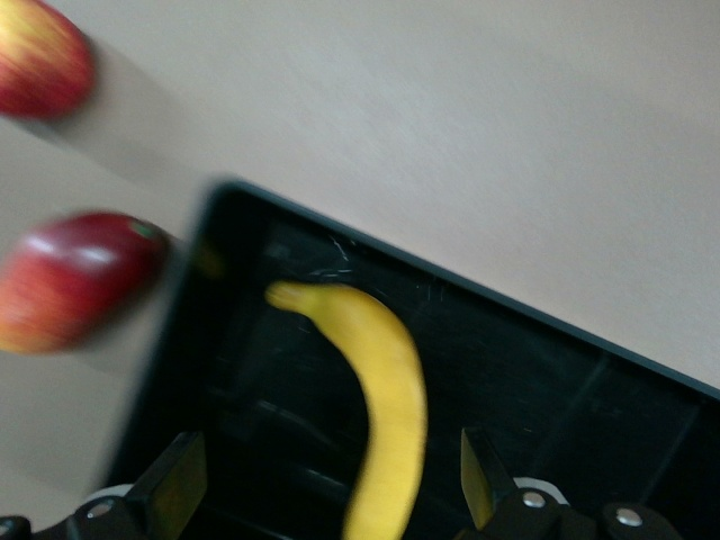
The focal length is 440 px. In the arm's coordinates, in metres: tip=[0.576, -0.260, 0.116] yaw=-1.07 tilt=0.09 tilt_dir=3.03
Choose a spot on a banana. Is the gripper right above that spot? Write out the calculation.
Banana: pixel (383, 394)
Going straight down, the gripper lands at: (353, 357)
Offset right in the picture ≈ 0.017 m
Offset up in the picture ≈ -0.022 m
Picture right, in the arm's axes = (cos(yaw), sin(yaw)) = (cos(-1.07), sin(-1.07)) = (0.480, -0.877)
Picture up, in the arm's axes = (-sin(yaw), cos(yaw)) = (0.877, 0.480)
Move = offset right · picture right + offset up · picture up = 0.017 · (0.480, -0.877) + (-0.022) · (0.877, 0.480) = (-0.011, -0.025) m
Goal = tip + move = (0.576, -0.260) + (-0.011, -0.025) = (0.565, -0.285) m
Length of the move = √((-0.011)² + (-0.025)²) = 0.027 m
Lined up (within 0.02 m)? 0.027 ≥ 0.02, so no
